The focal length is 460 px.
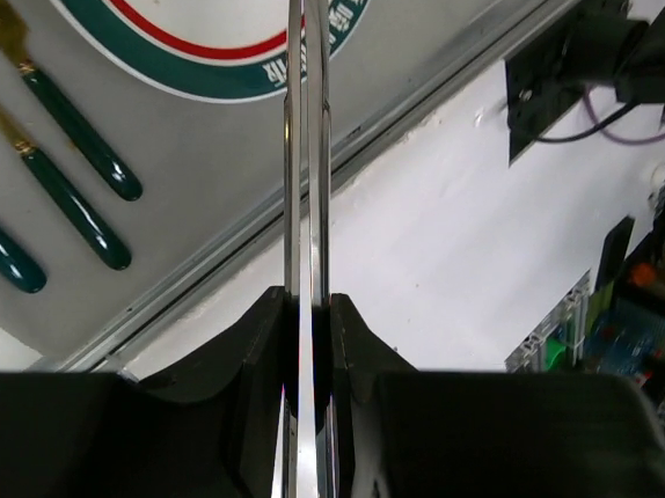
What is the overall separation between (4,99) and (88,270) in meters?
0.10

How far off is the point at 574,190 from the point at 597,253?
0.21 m

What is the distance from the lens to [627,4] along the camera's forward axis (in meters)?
0.49

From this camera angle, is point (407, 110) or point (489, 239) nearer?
point (407, 110)

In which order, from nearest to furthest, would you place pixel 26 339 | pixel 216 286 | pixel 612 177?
pixel 26 339
pixel 216 286
pixel 612 177

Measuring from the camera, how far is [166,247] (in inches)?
11.38

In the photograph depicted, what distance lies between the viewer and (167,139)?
0.852ft

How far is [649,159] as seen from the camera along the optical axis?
0.74 metres

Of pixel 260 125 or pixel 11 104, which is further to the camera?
pixel 260 125

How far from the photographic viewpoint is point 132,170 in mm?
255

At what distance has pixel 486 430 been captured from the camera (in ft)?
0.10

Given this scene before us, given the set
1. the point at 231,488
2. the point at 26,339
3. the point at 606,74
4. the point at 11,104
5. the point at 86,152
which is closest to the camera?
the point at 231,488

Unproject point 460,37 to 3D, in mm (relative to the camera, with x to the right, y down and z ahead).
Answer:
(104, -171, 368)

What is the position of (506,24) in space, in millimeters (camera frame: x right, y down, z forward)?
(157, -202, 408)

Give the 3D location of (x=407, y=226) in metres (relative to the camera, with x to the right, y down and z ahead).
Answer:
(0.071, -0.021, 0.434)

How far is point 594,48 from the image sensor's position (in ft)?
1.41

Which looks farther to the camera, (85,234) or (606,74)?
(606,74)

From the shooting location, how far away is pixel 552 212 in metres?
0.61

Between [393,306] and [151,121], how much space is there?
12.34 inches

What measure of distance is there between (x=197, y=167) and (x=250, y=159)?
3.6 centimetres

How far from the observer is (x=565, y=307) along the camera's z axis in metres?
0.78

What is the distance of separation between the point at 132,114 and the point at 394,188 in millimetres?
226

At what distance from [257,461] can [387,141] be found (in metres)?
0.32
